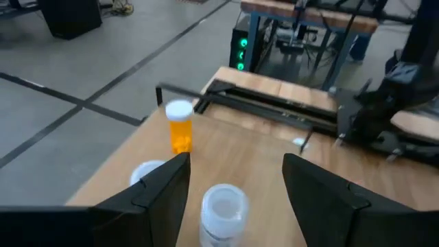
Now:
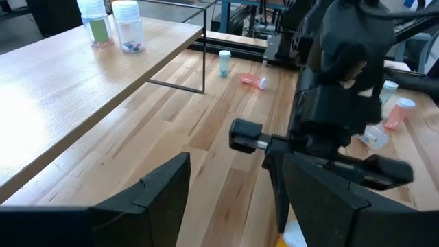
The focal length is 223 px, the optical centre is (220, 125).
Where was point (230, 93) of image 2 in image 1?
hidden
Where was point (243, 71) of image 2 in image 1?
[314, 157]
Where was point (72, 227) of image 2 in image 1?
on the gripper
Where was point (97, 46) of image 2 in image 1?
hidden
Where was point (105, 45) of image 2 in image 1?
hidden
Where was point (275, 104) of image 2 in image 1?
hidden
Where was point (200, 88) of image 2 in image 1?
hidden
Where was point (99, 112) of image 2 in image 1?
out of view
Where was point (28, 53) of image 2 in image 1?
out of view
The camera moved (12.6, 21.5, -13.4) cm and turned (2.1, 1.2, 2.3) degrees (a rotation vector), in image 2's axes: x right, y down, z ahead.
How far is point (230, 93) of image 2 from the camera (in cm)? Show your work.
Match in image 1: hidden, so can't triangulate
Estimated depth ≈ 50.6 cm
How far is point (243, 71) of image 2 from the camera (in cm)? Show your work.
Match in image 1: (314, 157)
Lens distortion: small
With the camera's turn undone = (314, 157) rotated by (-2.1, -1.2, -2.3) degrees = (310, 161)
Disparity in y = 161 - 71 = 90 px
Pixels from centre = 161 - 125 = 36 px
Depth = (focal length × move down - pixels from centre × move ahead) / disparity = (223 × 21.5 - 36 × (-13.4)) / 90 = (4794.5 - (-482.4)) / 90 = 5276.9 / 90 = 58.6 cm
